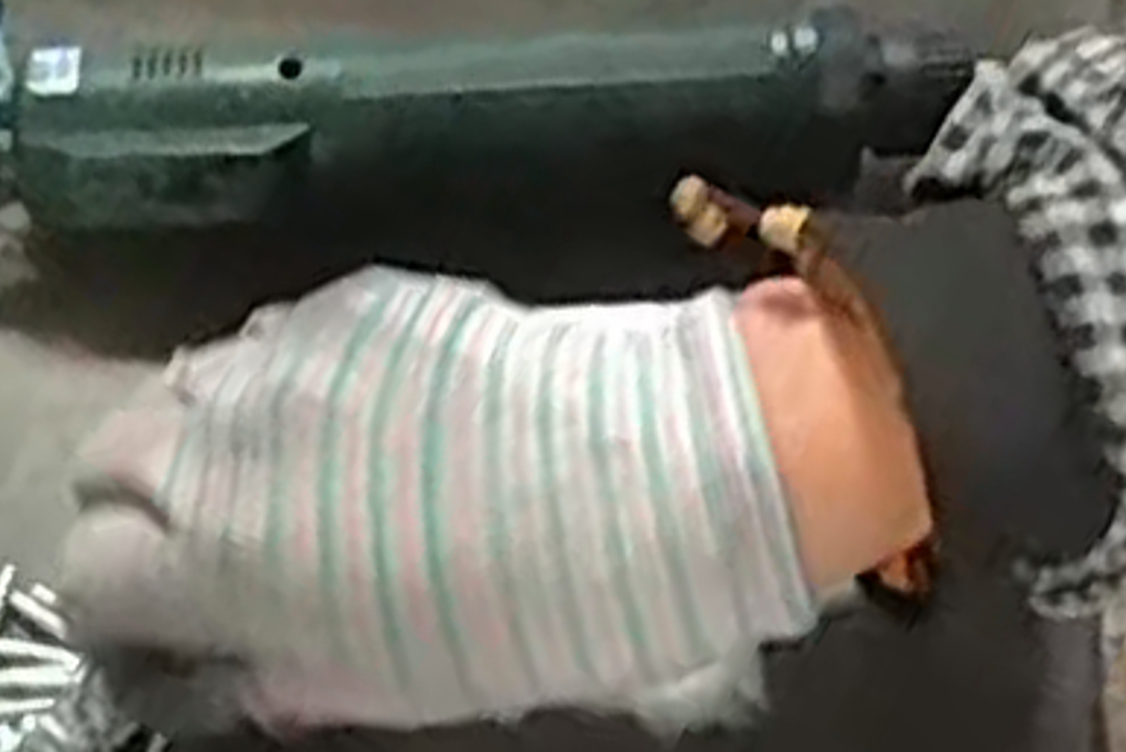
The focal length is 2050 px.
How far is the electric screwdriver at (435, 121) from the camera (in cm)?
45.3
